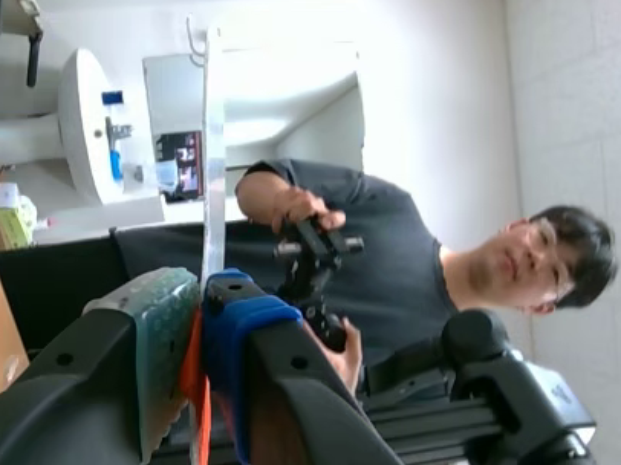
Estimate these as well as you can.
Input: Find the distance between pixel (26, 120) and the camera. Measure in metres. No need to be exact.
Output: 2.10
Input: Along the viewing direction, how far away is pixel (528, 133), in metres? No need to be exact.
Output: 2.62
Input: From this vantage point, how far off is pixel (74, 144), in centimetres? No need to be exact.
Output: 203
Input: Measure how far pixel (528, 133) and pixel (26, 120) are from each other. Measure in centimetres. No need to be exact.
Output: 199
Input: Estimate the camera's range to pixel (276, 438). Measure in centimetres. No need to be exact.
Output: 8
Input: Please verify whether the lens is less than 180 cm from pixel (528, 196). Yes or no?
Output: No.
